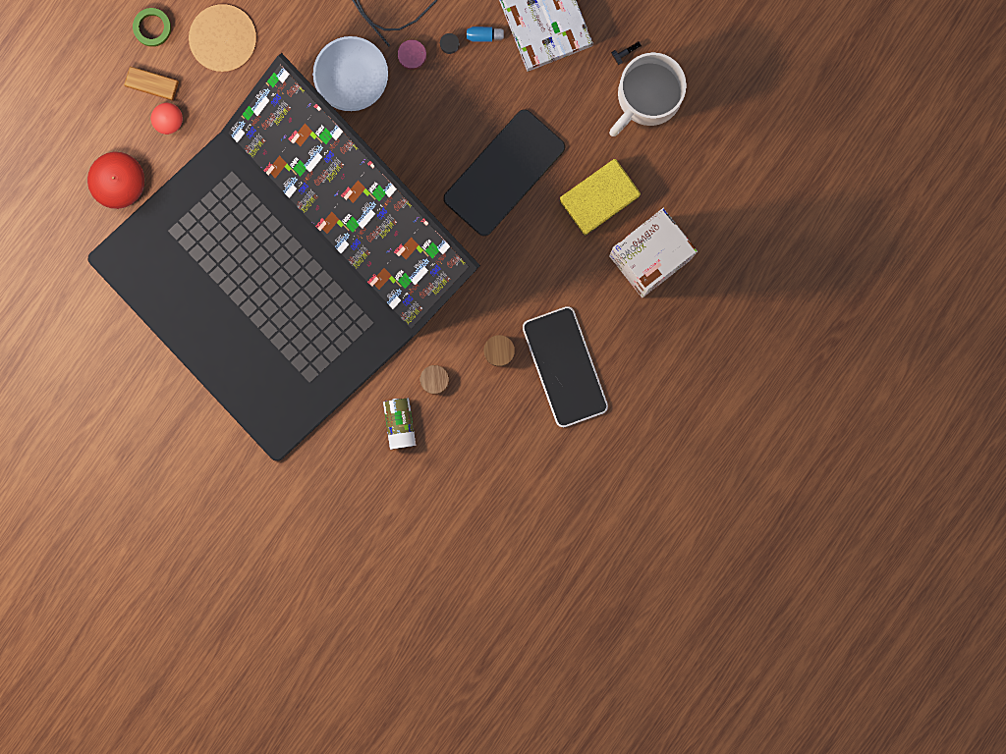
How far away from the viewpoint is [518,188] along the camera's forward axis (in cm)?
536.0

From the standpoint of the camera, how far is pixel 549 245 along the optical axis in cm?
536.7

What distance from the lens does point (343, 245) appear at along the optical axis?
533.2 cm

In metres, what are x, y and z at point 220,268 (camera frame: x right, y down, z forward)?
(-0.357, -0.137, 5.354)

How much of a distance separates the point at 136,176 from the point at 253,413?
0.334 m

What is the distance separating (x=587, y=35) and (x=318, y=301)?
478mm

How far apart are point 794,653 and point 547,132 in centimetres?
73.0

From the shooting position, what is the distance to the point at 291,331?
5351 millimetres

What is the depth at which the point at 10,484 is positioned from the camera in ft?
17.582

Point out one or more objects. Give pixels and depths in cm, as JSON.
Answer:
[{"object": "cylinder", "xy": [412, 54], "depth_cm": 535.1}, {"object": "mug", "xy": [649, 90], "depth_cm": 536.8}]

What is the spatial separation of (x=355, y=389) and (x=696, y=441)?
436 millimetres

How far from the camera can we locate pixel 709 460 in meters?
5.359

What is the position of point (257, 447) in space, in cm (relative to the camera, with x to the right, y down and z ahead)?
(-31.0, 8.9, 536.0)

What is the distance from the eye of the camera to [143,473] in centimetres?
535.9

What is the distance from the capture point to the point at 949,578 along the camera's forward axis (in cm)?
535.5
